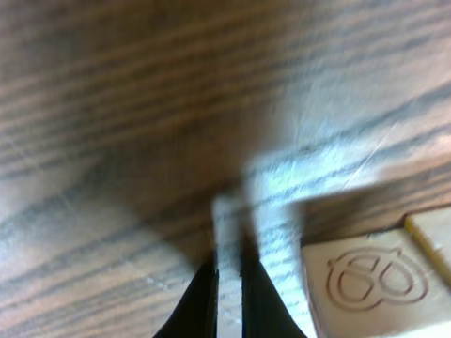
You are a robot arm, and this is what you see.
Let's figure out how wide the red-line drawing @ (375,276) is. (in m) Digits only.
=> 0.015
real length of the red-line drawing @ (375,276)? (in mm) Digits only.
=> 24
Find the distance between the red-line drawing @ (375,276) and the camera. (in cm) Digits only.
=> 7.8
